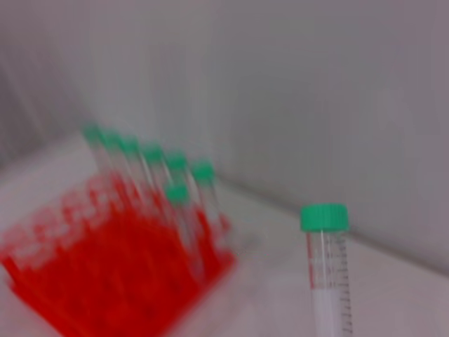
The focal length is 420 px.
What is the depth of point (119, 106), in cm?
68.1
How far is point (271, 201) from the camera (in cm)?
56.2
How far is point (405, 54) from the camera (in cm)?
33.5
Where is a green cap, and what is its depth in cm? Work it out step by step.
Pixel: (203, 172)
Edge pixels: (192, 175), (214, 171)
Apparent size = √((214 - 192)² + (175 - 171)²) = 22 px
Physical size ≈ 2.1 cm
Distance = focal length · physical size / apparent size = 420 · 2.1 / 22 = 40.1 cm
